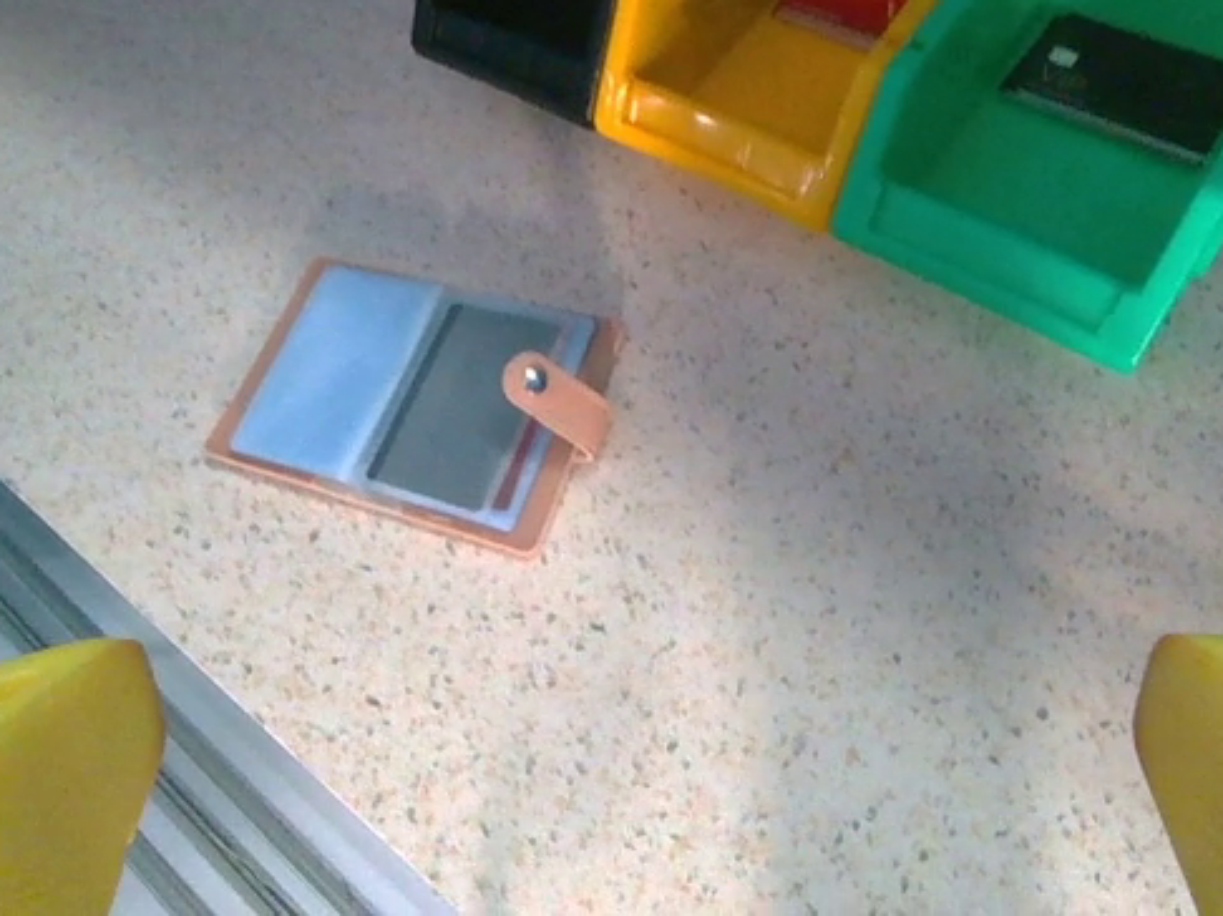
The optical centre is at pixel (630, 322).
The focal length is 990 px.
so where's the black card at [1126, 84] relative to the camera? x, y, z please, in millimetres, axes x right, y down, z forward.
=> 212, -102, 419
